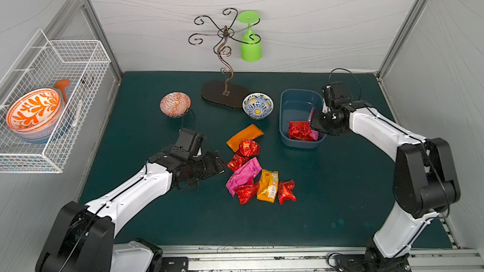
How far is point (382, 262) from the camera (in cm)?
64.9
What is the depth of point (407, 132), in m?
0.560
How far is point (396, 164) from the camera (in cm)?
51.7
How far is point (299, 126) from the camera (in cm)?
100.6
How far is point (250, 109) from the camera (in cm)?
110.8
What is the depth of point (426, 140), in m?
0.524
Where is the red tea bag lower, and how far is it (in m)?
(247, 192), 0.865 m
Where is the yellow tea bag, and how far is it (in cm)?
(268, 185), 87.9 cm
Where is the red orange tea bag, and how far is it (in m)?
(248, 147), 0.968 m
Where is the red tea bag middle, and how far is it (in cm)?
(237, 160), 94.2 cm
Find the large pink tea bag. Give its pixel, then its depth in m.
(250, 170), 0.907 m
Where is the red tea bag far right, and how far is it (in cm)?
(287, 190), 86.9 cm
